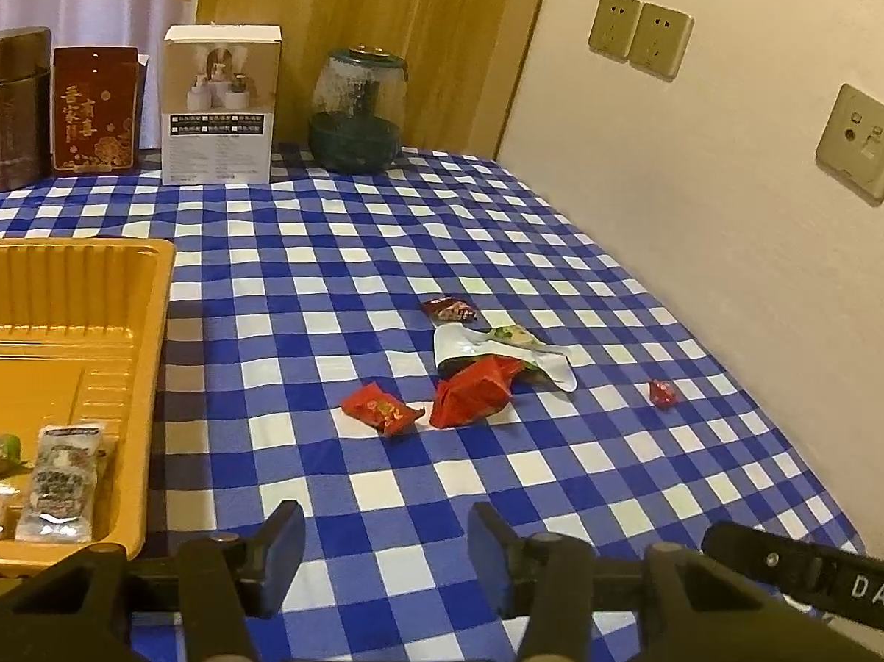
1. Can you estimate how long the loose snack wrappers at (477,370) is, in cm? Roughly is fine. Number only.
7
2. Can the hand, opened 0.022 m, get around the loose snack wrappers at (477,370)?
no
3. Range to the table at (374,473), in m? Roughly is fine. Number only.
0.34
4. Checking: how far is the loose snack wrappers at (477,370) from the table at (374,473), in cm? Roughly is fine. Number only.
10
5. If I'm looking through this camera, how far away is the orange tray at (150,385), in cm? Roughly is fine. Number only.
27
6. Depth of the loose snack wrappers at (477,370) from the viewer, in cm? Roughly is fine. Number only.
37
